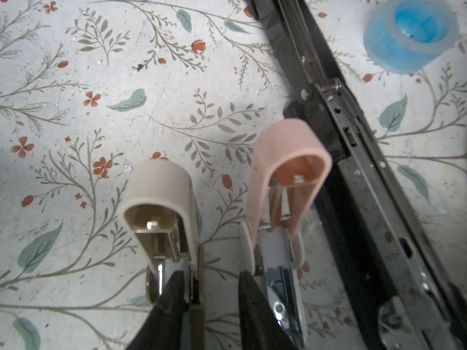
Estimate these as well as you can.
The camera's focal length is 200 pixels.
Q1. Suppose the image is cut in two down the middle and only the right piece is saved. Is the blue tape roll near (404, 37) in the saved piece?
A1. yes

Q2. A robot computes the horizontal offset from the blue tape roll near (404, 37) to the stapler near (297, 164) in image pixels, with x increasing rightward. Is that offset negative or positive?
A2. negative

